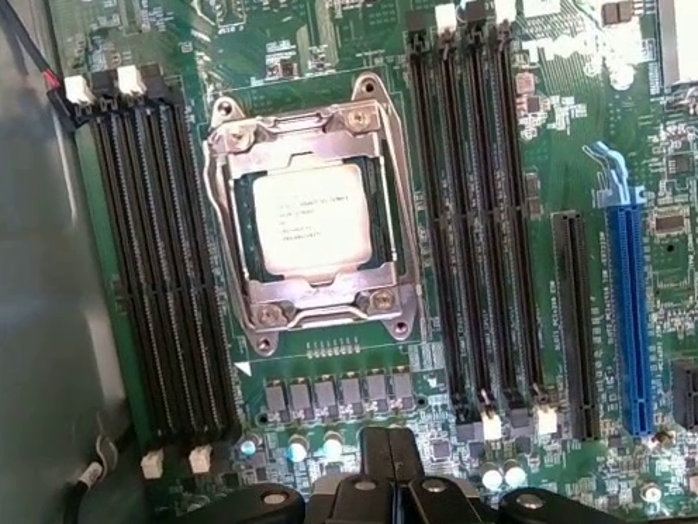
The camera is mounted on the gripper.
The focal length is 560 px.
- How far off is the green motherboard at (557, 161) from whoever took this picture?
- 213 mm
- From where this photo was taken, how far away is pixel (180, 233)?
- 223 mm
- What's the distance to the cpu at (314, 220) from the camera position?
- 212 mm
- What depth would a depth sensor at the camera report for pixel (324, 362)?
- 225 mm
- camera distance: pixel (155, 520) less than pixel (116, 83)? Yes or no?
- no
